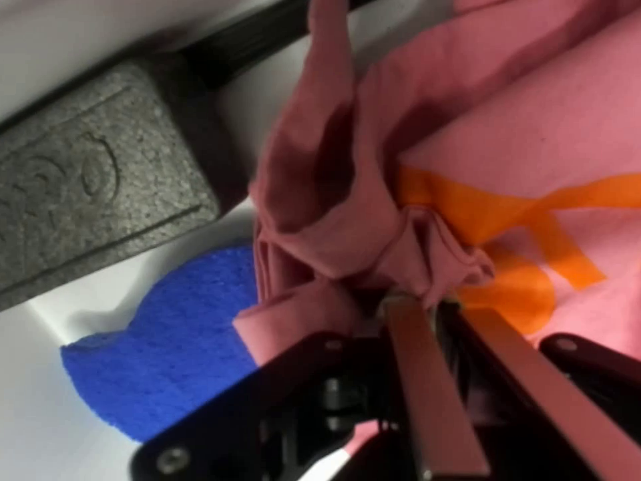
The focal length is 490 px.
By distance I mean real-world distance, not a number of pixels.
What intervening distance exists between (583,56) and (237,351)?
0.481 feet

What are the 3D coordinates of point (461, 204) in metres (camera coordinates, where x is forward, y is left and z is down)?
(0.144, -0.042, -0.011)

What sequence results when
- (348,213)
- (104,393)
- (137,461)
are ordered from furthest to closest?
(104,393), (348,213), (137,461)

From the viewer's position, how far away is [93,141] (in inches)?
5.61

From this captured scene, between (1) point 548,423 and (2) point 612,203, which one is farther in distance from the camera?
(2) point 612,203

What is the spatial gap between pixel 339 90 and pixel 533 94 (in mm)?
54

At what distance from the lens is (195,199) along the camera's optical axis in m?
0.142

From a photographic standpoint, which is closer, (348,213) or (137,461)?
(137,461)

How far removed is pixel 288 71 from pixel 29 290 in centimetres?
11.6

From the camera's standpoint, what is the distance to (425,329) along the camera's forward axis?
12.1cm

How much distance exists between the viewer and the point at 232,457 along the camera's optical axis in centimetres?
8.2

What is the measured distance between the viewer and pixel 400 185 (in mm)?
145

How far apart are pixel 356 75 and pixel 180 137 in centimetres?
5.8

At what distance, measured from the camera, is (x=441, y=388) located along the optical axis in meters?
0.094

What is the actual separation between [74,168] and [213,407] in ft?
0.303

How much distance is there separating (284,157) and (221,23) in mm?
54

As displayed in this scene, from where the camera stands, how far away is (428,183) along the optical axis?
14.3cm

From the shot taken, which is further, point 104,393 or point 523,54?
point 104,393

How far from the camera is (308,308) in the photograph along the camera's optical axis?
13.9cm

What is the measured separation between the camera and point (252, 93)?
0.166m

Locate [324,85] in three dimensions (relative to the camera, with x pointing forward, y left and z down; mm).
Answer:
(132, -1, -42)

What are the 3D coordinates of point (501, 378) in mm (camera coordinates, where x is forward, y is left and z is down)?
(108, -40, 31)

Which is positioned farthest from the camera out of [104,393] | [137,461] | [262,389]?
[104,393]
